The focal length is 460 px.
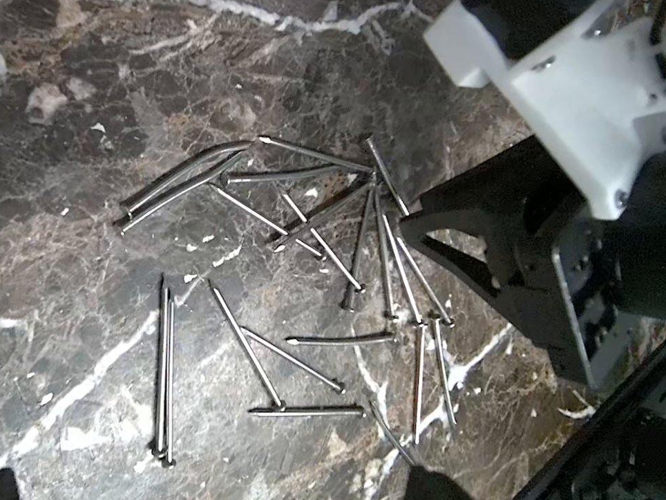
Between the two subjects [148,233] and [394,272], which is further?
[394,272]

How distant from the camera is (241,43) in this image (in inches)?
8.50

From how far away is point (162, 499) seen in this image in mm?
205

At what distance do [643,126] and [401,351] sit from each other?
0.162 meters

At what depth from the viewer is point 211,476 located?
22.2 centimetres

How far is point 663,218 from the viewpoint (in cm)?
18.5

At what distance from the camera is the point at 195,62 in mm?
201

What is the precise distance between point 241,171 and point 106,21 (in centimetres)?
8.6

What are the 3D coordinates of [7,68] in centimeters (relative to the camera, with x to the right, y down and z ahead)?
(-12.1, -6.4, 14.9)

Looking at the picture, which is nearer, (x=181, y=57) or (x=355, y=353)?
(x=181, y=57)

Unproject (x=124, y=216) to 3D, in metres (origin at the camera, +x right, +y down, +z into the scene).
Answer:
(-0.089, -0.014, 0.184)

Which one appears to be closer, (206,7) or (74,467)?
(74,467)

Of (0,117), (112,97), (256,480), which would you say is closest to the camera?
(0,117)

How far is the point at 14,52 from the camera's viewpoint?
151 mm

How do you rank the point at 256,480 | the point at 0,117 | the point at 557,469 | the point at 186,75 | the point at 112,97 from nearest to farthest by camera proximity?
the point at 0,117 → the point at 112,97 → the point at 186,75 → the point at 256,480 → the point at 557,469

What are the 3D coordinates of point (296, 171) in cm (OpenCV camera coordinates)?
(-2.1, -3.8, 24.2)

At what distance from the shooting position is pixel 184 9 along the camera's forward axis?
0.196 meters

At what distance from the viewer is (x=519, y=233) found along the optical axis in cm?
20.2

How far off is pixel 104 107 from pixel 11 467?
141mm

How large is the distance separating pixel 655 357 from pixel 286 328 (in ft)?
1.384

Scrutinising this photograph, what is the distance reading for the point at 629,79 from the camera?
0.605ft

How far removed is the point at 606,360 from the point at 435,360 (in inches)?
4.99

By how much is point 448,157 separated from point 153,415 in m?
0.229
